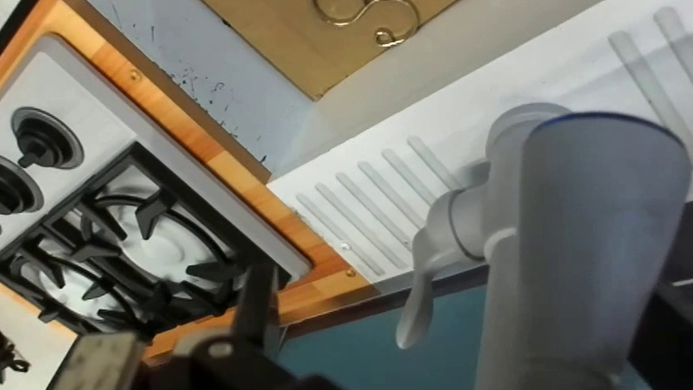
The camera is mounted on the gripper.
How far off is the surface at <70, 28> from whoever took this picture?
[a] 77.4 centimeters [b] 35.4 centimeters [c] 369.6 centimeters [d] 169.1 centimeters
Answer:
b
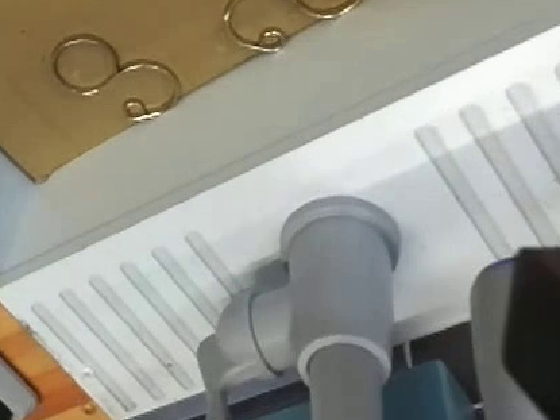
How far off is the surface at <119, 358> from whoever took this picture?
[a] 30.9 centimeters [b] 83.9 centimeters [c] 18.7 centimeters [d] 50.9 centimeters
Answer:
d
